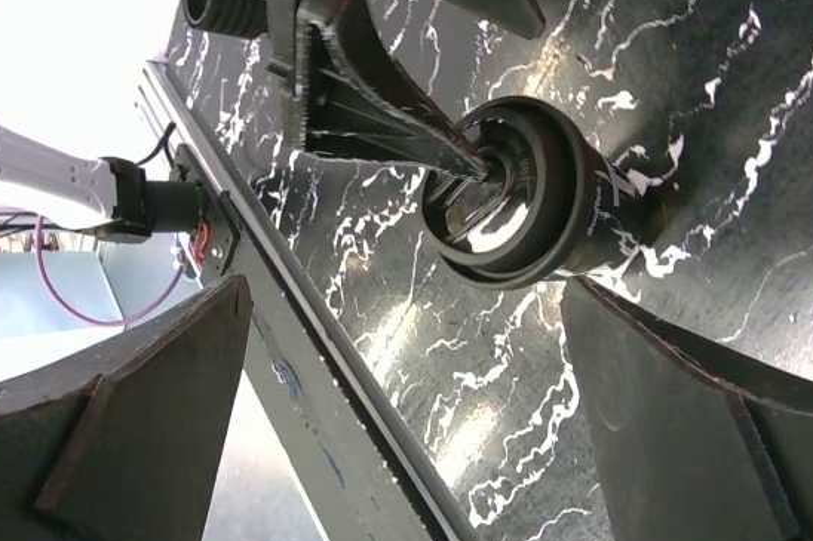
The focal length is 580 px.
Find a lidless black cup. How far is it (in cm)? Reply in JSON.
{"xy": [557, 214], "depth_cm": 23.8}
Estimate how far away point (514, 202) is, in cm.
24.6
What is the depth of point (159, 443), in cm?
9.5
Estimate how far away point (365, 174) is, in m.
0.49
